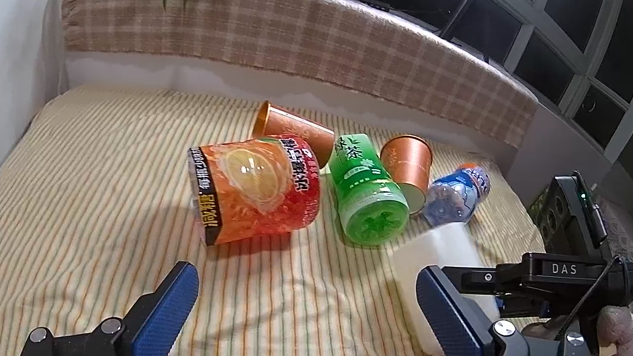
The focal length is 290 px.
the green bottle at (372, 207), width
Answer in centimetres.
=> 6 centimetres.
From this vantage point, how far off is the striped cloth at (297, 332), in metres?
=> 0.20 metres.
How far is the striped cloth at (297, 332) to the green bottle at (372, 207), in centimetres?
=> 12 centimetres.
